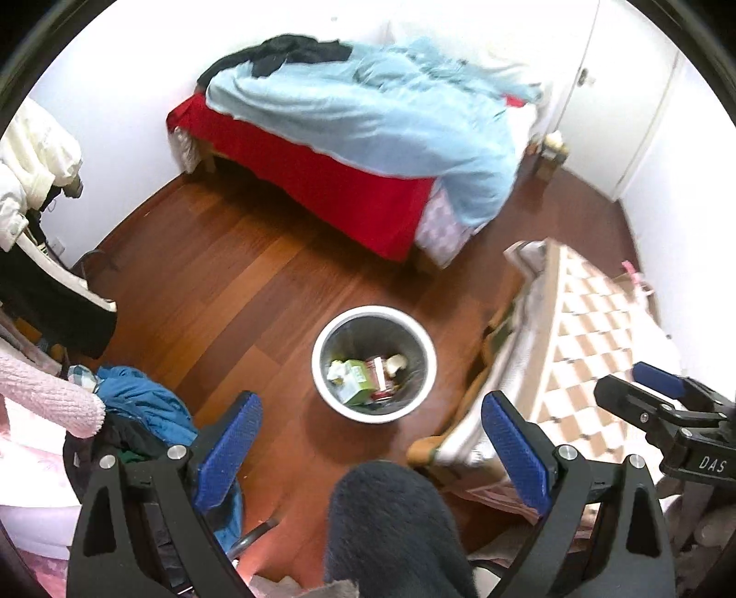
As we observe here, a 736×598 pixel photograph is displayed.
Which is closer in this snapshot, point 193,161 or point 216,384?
point 216,384

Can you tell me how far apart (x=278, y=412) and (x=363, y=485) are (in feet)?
1.786

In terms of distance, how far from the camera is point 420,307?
0.963m

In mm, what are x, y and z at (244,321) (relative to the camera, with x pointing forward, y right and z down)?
(876, -421, 30)

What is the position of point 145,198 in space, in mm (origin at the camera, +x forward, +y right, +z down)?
(1086, -1249, -634)

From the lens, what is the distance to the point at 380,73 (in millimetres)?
809

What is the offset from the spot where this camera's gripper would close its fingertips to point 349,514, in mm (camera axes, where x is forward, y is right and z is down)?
(117, -23, 184)

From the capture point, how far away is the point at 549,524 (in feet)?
0.152

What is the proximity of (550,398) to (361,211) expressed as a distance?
29.32 inches

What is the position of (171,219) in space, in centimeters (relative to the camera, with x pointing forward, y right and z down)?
(110.8, -100.9, -47.4)

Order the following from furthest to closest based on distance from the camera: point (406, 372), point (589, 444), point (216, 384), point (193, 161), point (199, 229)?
point (193, 161) → point (199, 229) → point (216, 384) → point (406, 372) → point (589, 444)

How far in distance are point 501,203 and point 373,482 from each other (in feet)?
2.142

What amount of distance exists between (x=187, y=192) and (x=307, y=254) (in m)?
0.901

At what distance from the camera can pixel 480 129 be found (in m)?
0.677

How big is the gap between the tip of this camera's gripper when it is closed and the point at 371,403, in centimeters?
59.9

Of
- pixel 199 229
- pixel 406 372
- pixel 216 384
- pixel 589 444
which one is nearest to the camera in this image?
pixel 589 444

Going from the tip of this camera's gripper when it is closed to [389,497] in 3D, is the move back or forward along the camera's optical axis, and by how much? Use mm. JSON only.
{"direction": "forward", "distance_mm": 120}

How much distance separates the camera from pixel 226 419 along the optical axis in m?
0.096

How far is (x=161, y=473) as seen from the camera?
6.0cm

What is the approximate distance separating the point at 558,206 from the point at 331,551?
2065 mm

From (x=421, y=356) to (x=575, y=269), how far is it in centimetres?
43.1

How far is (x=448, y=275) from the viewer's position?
1.047 metres

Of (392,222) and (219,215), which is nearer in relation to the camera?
(392,222)

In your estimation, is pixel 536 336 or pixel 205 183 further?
pixel 205 183

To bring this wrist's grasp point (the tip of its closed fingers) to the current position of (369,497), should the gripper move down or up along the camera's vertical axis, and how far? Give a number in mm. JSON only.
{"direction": "down", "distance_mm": 160}

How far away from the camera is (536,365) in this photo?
401 mm

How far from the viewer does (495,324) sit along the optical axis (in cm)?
83.9
